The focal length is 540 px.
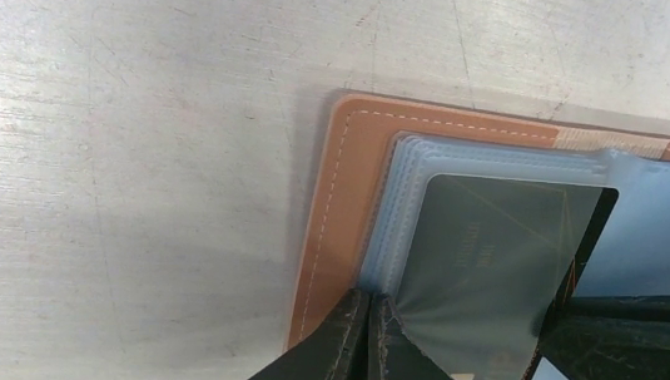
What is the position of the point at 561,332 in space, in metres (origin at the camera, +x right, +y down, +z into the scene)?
(0.067, 0.042, 0.152)

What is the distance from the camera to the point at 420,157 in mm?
124

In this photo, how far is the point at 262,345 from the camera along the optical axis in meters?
0.143

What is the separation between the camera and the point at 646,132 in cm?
14.7

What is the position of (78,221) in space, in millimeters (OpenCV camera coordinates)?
(-53, 7, 117)

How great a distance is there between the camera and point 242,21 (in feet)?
0.356

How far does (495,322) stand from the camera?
15.4 centimetres

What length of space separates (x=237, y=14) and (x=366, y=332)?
0.067m

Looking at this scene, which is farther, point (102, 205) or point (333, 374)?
point (102, 205)

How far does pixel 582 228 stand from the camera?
5.80 inches

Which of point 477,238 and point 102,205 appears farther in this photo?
point 477,238

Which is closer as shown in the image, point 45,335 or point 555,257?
point 45,335

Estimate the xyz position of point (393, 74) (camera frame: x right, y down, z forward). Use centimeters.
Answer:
(1.3, -2.5, 12.1)

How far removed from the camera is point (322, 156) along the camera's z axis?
0.124 metres

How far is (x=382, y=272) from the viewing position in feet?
0.447

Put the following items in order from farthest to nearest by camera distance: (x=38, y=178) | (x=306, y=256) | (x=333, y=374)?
(x=306, y=256) → (x=38, y=178) → (x=333, y=374)

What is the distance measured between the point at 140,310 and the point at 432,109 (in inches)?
3.23

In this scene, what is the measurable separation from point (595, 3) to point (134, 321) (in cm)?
13.2

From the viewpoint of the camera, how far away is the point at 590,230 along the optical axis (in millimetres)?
149

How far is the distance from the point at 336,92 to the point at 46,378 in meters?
0.095

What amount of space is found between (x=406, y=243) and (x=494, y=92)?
0.138ft

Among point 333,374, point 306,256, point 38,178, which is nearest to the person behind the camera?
point 333,374

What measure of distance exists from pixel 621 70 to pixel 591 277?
2.42 inches
